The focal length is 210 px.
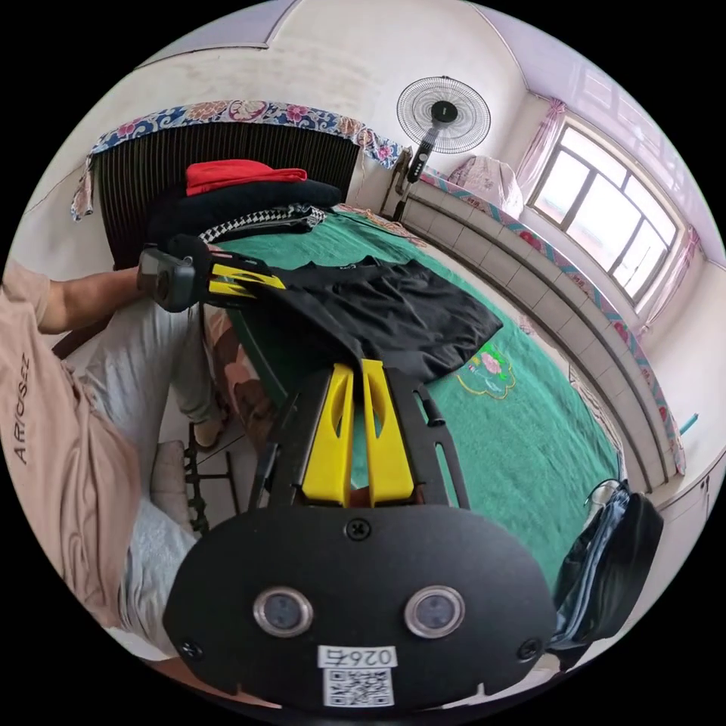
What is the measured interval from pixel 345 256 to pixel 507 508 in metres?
0.974

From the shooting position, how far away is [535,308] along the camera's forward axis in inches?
59.74

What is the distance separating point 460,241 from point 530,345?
5.011ft

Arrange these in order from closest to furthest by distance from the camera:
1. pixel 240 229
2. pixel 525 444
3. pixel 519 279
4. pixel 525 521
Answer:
pixel 525 521
pixel 525 444
pixel 240 229
pixel 519 279

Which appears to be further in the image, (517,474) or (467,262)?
(467,262)

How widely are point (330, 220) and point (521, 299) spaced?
174.7 cm

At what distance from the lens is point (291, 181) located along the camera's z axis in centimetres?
64.7

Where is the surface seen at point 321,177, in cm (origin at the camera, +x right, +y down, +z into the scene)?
(-31.4, -150.6, 126.7)

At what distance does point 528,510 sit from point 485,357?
463mm

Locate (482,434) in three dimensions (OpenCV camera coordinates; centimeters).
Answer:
(28.2, 15.3, 43.6)

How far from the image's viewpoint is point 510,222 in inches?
51.84

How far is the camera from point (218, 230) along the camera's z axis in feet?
1.962

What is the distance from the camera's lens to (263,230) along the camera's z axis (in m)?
0.757

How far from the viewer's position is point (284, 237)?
815 millimetres

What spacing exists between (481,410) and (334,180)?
194.3 centimetres

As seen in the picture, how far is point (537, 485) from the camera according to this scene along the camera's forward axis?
1.197 ft

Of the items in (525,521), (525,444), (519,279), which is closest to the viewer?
(525,521)

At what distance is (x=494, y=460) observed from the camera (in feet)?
1.296

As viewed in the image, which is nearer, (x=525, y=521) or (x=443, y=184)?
(x=525, y=521)

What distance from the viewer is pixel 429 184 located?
5.376 ft

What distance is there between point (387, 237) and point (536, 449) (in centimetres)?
121.6

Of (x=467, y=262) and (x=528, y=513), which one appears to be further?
(x=467, y=262)

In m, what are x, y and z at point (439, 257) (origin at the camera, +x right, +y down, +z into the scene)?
(0.500, -0.708, 1.205)
